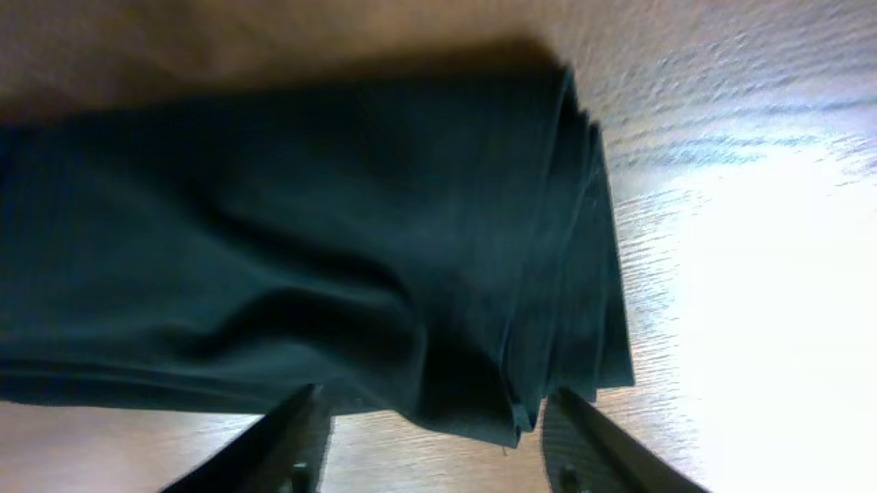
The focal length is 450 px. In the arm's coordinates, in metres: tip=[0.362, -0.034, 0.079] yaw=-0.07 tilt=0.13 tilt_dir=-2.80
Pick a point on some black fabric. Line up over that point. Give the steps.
Black fabric: pixel (346, 237)
Where the gripper would land: (458, 258)
Error right in the picture: about -0.040 m
Error up in the picture: about 0.005 m
Picture right, in the arm's axes = (cos(yaw), sin(yaw)) = (cos(-0.07), sin(-0.07)) = (0.998, -0.070)
Picture up, in the arm's axes = (-sin(yaw), cos(yaw)) = (0.070, 0.998)
Move = error right * picture right + error up * picture up = -0.040 * (0.998, -0.070) + 0.005 * (0.070, 0.998) = (-0.040, 0.008) m
Target = tip + move = (0.362, -0.034) + (-0.040, 0.008) = (0.322, -0.026) m
Distance to move = sqrt((-0.040)^2 + 0.008^2) = 0.041 m
Lined up before moving (within 0.02 m)? 0.041 >= 0.02, so no
